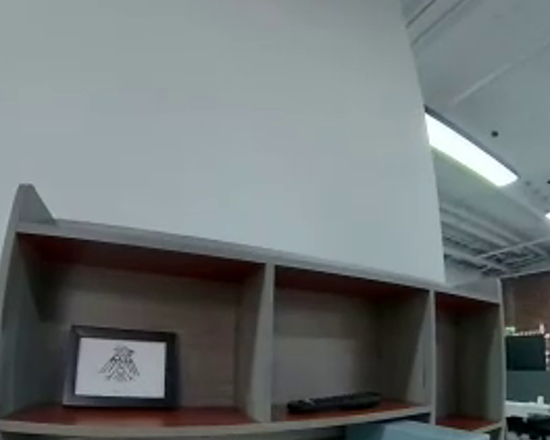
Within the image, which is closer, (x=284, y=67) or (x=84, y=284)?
(x=84, y=284)

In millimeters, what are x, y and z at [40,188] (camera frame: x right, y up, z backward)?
(-359, 68, -442)

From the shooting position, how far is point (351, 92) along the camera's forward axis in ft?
2.69

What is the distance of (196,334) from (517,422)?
3352mm

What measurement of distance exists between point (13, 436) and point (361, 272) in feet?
1.66

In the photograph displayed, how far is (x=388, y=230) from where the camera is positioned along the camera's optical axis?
0.70m

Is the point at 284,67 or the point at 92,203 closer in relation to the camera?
the point at 92,203

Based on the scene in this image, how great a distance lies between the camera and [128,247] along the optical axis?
1.157 ft

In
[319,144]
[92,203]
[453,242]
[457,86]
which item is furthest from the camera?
[453,242]

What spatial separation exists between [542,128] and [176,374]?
3.01m

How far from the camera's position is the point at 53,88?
0.51 m

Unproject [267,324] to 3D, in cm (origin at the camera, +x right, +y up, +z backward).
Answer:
(-1.0, -12.6, -36.8)

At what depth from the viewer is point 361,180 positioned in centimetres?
71.8

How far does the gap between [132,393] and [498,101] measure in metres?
2.66

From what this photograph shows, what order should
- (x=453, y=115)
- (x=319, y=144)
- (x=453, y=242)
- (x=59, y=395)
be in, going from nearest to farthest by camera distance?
(x=59, y=395), (x=319, y=144), (x=453, y=115), (x=453, y=242)

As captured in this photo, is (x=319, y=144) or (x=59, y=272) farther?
(x=319, y=144)

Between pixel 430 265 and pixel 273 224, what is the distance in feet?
1.39

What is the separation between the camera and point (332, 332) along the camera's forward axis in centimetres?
53.5

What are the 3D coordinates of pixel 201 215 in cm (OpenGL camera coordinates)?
(-12.3, 0.9, -52.9)

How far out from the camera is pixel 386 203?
727 millimetres

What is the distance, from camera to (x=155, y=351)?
40.2 centimetres

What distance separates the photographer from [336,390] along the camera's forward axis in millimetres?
493

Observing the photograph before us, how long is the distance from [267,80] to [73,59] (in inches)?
15.32
